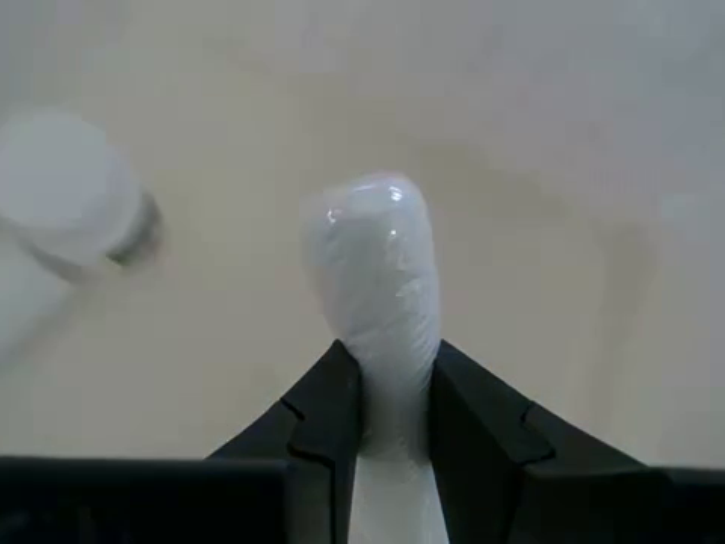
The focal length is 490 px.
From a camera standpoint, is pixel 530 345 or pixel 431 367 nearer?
pixel 431 367

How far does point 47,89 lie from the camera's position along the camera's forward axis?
0.24 m

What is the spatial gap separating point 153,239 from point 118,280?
0.088 feet

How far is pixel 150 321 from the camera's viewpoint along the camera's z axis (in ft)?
0.78

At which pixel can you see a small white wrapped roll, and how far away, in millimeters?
[376,287], 92 millimeters

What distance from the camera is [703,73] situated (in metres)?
0.36

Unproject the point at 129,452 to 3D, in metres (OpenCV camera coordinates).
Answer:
(-0.112, 0.086, 0.224)

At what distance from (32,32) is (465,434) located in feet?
0.97

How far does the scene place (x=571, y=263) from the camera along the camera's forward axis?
0.31 metres

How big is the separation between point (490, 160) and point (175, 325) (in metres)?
0.20

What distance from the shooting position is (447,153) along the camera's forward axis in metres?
0.29

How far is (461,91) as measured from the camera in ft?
1.00

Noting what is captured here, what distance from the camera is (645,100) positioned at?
0.34 meters

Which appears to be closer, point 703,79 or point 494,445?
point 494,445

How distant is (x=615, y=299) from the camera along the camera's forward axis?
1.003 ft

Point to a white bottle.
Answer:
(23, 250)

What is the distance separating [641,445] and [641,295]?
0.09 metres

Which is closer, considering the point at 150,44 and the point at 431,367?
the point at 431,367

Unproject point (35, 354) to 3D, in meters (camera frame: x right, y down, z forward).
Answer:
(-0.155, 0.039, 0.219)
